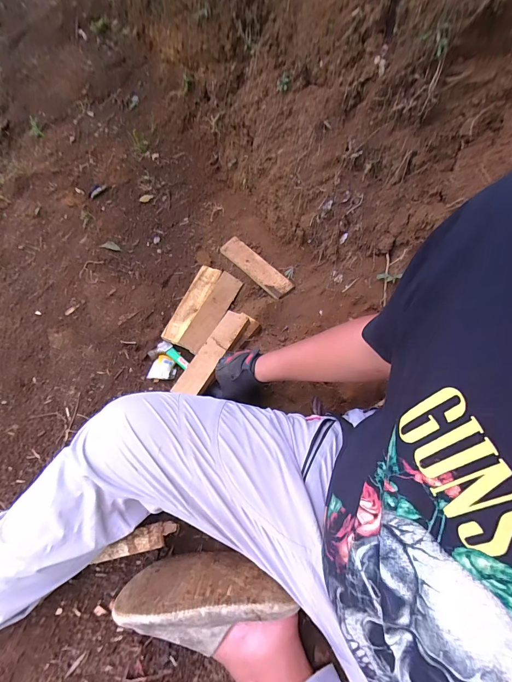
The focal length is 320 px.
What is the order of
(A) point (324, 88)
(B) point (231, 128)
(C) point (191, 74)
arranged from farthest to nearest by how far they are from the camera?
(C) point (191, 74), (B) point (231, 128), (A) point (324, 88)

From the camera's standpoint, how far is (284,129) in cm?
82.7

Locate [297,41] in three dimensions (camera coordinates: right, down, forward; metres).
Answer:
(0.099, -0.712, 0.768)

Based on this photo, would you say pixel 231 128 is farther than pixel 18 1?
No

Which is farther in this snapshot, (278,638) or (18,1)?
(18,1)

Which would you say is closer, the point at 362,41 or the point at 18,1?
the point at 362,41

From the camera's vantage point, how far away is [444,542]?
22.3 cm

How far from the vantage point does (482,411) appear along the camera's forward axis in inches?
7.86

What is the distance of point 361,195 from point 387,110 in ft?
0.537

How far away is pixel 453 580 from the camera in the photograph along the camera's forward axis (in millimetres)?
220

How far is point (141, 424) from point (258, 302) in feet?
1.568

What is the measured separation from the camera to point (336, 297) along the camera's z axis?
0.805 metres

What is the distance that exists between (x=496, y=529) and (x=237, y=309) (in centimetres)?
71.6

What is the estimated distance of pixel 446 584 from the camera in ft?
0.739

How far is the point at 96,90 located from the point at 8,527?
62.16 inches

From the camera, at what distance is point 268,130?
2.806 ft

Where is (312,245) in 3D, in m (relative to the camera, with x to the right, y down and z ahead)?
(0.148, -0.253, 0.855)

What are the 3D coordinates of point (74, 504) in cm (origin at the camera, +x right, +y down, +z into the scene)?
(-27.7, 24.9, 49.2)

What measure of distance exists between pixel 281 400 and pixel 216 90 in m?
0.954

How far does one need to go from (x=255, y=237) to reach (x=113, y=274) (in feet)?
1.416

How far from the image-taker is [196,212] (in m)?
1.022

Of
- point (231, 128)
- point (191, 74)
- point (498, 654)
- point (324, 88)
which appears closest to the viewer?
point (498, 654)

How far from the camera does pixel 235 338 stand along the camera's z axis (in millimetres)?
758
